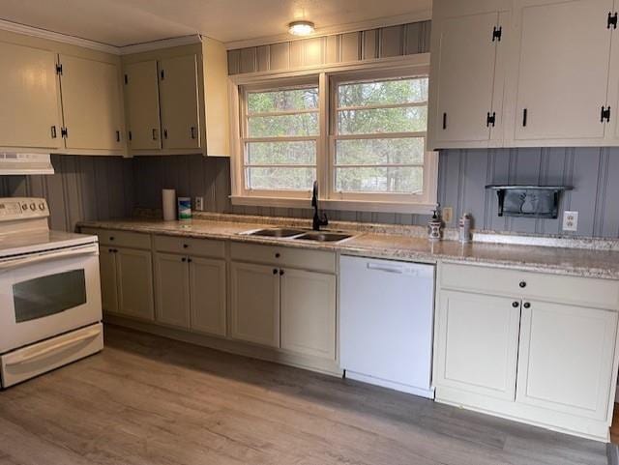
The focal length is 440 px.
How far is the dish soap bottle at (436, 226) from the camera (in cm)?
287.3
